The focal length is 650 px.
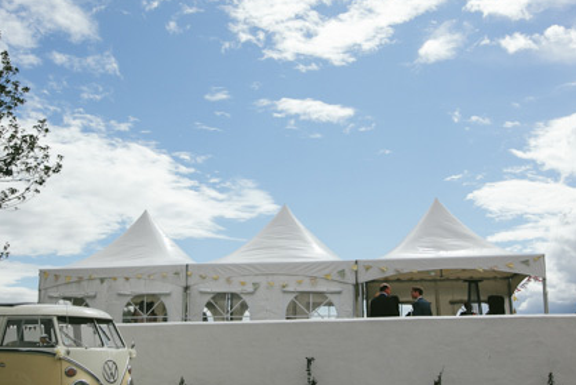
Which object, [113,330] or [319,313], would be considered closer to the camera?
[113,330]

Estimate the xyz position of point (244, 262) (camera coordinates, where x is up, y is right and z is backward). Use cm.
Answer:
(-187, -116, -1719)

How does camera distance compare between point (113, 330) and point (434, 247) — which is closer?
point (113, 330)

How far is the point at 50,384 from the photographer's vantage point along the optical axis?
29.2 ft

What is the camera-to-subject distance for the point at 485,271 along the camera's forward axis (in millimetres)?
17416

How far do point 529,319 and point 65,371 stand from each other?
24.7ft

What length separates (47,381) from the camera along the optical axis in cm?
891

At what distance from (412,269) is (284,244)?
395 cm

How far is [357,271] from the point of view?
54.1 feet

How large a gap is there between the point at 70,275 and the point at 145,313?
2.51m

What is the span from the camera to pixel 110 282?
58.6 feet

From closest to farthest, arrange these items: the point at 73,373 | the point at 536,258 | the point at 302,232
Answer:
the point at 73,373 → the point at 536,258 → the point at 302,232

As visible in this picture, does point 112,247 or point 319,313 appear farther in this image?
point 112,247

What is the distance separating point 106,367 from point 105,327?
0.75 metres

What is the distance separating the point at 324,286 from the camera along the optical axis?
659 inches

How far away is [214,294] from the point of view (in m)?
17.3

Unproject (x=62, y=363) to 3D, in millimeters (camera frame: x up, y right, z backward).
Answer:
(-2401, -3163, -8983)

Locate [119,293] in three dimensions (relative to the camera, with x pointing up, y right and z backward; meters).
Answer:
(-2.78, -4.65, -17.72)

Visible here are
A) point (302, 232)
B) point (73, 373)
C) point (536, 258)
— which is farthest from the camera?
point (302, 232)

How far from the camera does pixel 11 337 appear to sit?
945 centimetres

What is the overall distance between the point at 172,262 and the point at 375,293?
6.05 m

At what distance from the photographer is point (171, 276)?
1737cm

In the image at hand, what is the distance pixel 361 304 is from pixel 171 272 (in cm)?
511
